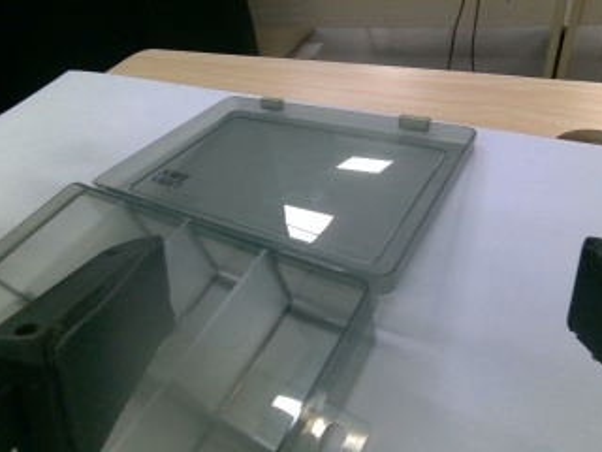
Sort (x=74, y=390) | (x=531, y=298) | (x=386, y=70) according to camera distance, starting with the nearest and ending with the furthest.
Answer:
1. (x=74, y=390)
2. (x=531, y=298)
3. (x=386, y=70)

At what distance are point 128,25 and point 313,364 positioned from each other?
100.7 cm

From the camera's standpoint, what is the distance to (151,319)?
82mm

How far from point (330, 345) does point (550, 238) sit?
117 mm

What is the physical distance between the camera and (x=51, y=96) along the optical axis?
46.2cm

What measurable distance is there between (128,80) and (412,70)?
29.1 centimetres

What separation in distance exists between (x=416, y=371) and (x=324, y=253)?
0.251 feet

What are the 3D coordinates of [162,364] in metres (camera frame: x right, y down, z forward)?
(-0.065, 0.065, 0.197)

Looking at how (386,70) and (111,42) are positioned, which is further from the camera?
(111,42)

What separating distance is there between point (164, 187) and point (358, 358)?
0.175 meters

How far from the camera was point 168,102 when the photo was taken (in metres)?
0.380

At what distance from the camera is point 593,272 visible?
73mm

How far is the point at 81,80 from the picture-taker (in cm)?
47.6

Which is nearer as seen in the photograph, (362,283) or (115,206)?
(362,283)

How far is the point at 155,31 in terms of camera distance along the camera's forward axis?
100.6 cm

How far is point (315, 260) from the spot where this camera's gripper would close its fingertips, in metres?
0.056

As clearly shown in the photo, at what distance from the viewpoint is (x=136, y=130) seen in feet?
1.183

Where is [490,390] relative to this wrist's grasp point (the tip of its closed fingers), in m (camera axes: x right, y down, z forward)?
(0.056, 0.057, 0.040)

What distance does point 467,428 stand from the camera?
14.6 centimetres

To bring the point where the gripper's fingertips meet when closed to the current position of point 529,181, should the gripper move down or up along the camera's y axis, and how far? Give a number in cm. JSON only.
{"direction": "up", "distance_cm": 3.1}

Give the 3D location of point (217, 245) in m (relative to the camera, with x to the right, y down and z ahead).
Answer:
(-0.043, 0.010, 0.217)

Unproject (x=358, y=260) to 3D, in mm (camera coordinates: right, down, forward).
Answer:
(29, 18, 206)

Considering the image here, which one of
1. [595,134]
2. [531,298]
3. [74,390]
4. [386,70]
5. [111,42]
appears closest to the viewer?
[74,390]

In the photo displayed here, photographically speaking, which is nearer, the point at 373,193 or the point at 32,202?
the point at 373,193

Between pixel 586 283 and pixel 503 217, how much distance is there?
0.454 feet

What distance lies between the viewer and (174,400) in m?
0.148

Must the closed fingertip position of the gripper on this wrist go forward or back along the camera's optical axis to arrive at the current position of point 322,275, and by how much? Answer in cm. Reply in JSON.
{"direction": "forward", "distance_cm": 5.5}
